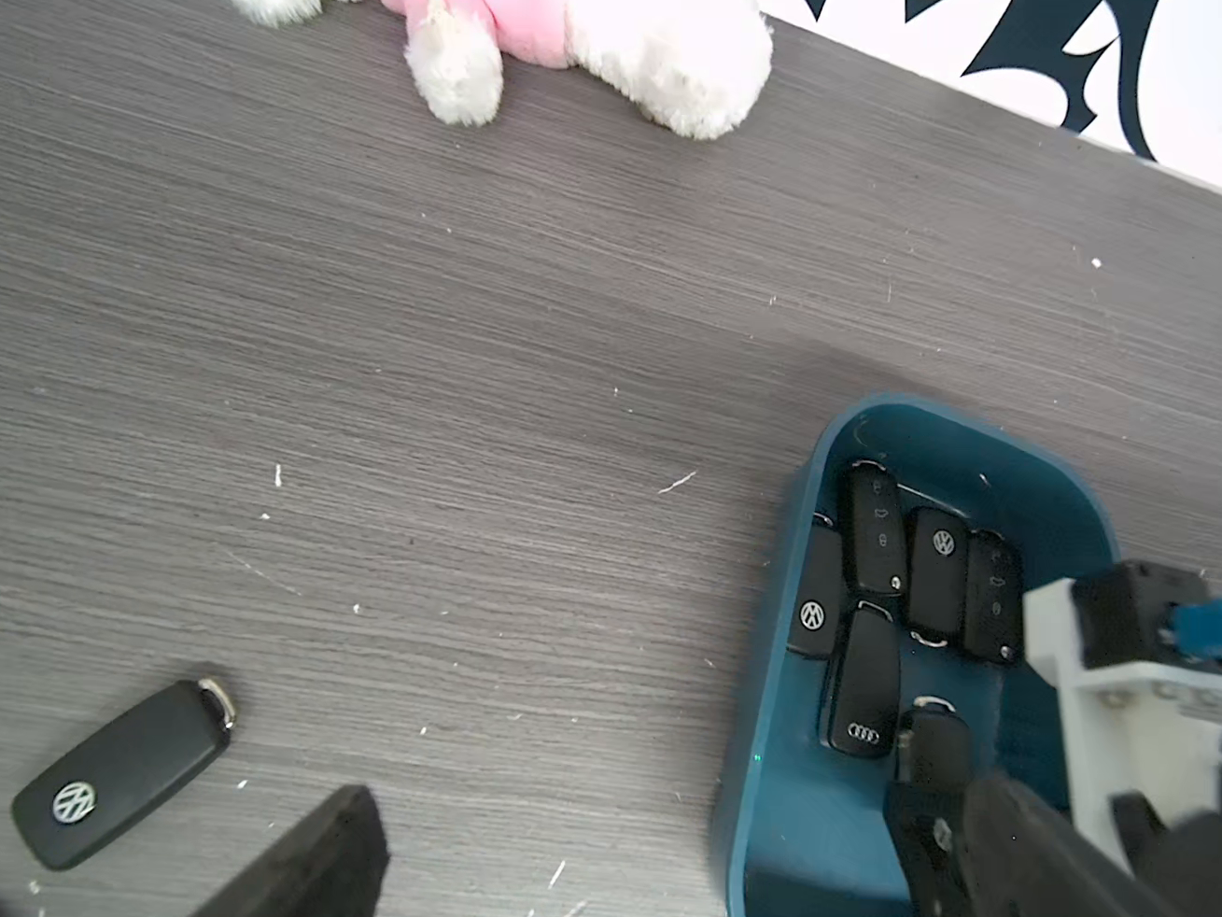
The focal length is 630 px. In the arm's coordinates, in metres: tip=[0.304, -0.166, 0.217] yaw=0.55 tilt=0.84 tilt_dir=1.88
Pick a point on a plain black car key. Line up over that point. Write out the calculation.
Plain black car key: at (124, 770)
Spot straight below the gripper: (546, 745)
Error right in the picture: about -0.155 m
Error up in the picture: about -0.005 m
Picture right, in the arm's axes = (cos(yaw), sin(yaw)) = (cos(0.55), sin(0.55)) = (0.853, 0.523)
Picture up, in the arm's axes = (-sin(yaw), cos(yaw)) = (-0.523, 0.853)
Move = error right * picture right + error up * picture up = -0.155 * (0.853, 0.523) + (-0.005) * (-0.523, 0.853) = (-0.130, -0.085) m
New position = tip + move = (0.304, -0.166) + (-0.130, -0.085) = (0.174, -0.251) m
Length of the move = sqrt((-0.130)^2 + (-0.085)^2) = 0.155 m
Lined up already (within 0.02 m)? 0.155 >= 0.02, so no
